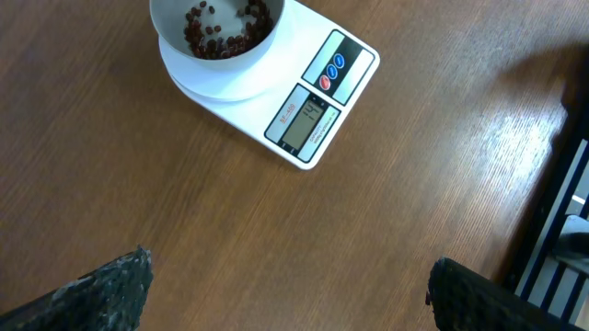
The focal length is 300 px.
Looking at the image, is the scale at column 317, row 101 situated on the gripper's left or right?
Right, judging by the image.

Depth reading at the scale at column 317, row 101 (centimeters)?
I'd estimate 31.5 cm.

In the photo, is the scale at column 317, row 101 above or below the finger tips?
In the photo, the scale at column 317, row 101 is above the finger tips.

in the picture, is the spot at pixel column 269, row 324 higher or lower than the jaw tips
In the picture, the spot at pixel column 269, row 324 appears lower than the jaw tips.

